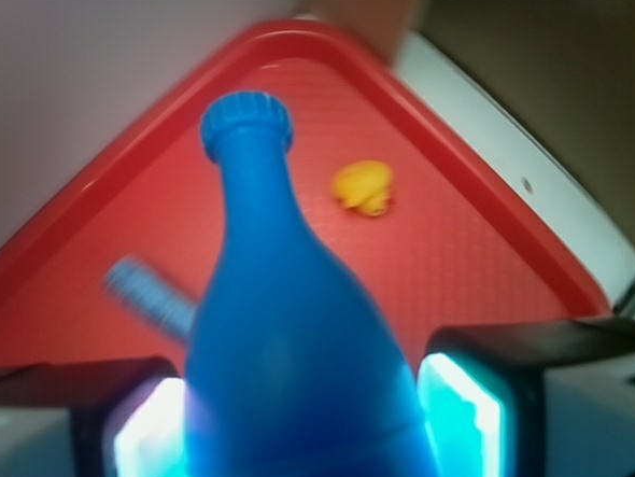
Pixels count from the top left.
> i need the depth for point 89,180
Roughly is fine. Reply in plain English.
In camera coordinates, point 89,180 has a depth of 9 inches.
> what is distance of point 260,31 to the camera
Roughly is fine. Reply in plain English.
From the viewpoint of this photo, point 260,31 is 9 inches away.
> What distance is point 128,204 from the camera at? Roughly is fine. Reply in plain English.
Point 128,204 lies at roughly 9 inches from the camera.
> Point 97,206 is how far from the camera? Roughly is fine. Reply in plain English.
The distance from the camera to point 97,206 comes out to 9 inches.
